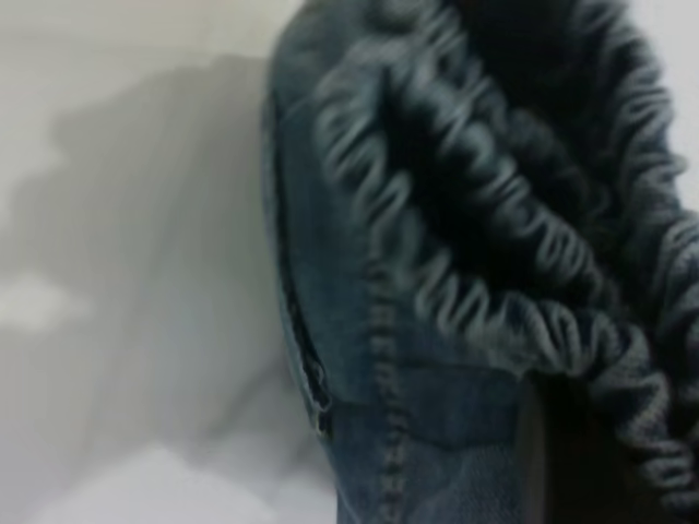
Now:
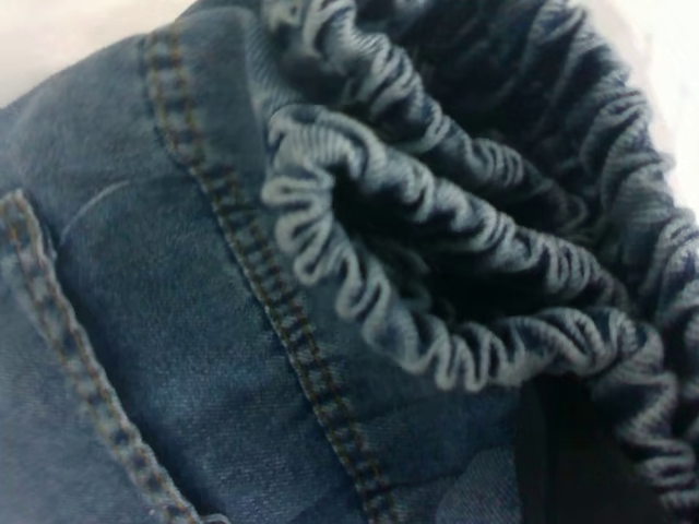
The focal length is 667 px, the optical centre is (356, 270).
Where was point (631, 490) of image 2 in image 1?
on the gripper
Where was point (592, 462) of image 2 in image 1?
on the gripper
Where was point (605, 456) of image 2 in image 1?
on the gripper
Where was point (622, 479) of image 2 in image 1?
on the gripper
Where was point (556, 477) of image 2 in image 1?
on the gripper
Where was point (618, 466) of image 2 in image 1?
on the gripper
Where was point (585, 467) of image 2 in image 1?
on the gripper
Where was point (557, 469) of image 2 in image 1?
on the gripper
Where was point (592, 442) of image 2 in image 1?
on the gripper
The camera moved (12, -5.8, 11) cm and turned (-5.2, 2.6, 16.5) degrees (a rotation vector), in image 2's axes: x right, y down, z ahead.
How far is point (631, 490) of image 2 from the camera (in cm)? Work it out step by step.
Same point in image 1: it moves with the camera, so can't triangulate
Depth ≈ 8.8 cm
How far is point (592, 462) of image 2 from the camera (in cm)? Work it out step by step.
Same point in image 1: it moves with the camera, so can't triangulate
Depth ≈ 9.4 cm
